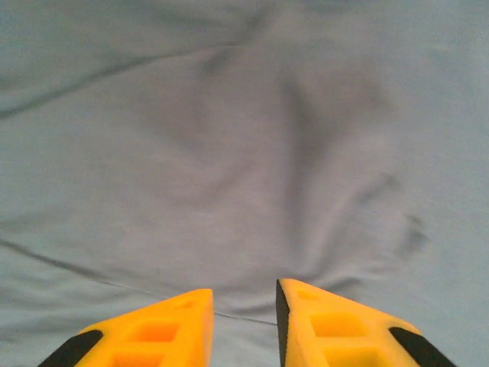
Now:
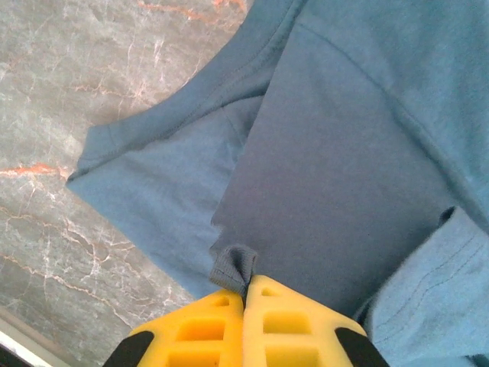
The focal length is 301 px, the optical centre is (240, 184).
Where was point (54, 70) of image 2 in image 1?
out of view
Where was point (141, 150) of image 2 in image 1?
out of view
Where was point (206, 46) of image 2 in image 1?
out of view
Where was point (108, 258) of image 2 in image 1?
out of view
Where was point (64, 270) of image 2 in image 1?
out of view
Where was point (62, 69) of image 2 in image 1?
out of view
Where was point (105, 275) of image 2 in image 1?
out of view
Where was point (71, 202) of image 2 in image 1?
out of view
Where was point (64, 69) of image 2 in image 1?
out of view
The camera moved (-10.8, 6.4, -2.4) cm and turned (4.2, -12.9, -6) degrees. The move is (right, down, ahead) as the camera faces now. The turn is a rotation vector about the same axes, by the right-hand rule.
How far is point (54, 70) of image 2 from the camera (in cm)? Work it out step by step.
In image 1: out of view, so can't triangulate
Estimated depth ≈ 18.8 cm
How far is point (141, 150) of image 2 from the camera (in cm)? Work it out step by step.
In image 1: out of view, so can't triangulate
Estimated depth ≈ 18.8 cm
